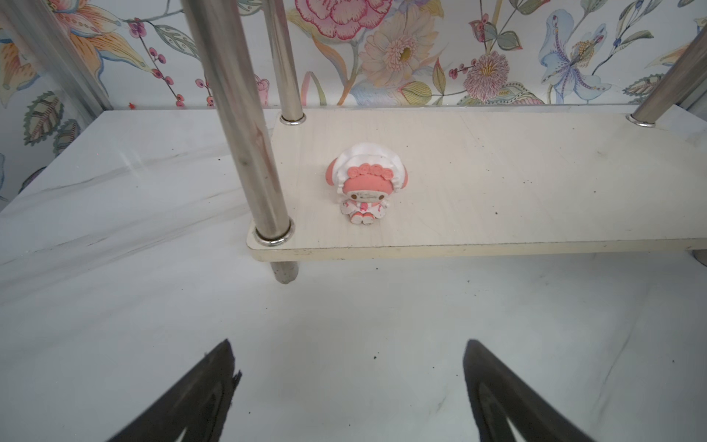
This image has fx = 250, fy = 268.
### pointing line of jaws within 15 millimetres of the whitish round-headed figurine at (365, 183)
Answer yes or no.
No.

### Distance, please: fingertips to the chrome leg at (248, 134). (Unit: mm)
About 112 millimetres.

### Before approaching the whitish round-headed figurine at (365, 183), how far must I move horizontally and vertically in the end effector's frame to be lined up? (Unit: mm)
10 millimetres to the right, 29 millimetres up.

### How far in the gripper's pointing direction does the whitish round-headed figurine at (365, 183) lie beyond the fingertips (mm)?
About 100 millimetres.

